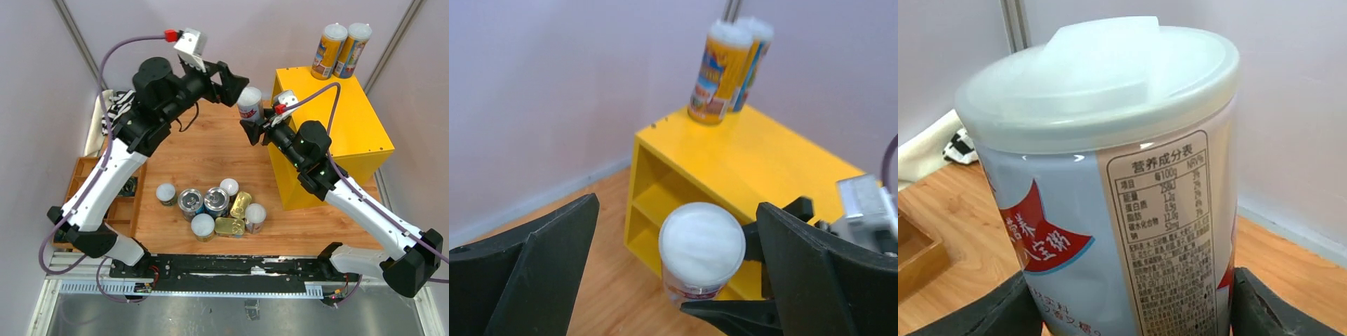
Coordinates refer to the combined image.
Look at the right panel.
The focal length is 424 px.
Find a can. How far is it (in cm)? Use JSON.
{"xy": [1128, 214], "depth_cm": 8.7}
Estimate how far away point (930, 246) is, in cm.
56.5
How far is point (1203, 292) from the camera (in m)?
0.11
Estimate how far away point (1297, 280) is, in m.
0.60
